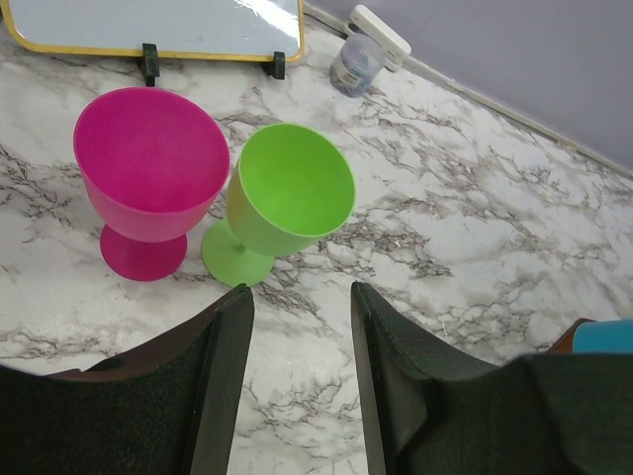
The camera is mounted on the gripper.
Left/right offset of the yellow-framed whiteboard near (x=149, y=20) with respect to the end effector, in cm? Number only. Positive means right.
-16.1
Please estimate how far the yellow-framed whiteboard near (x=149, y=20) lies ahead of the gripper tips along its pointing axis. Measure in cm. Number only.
33.8
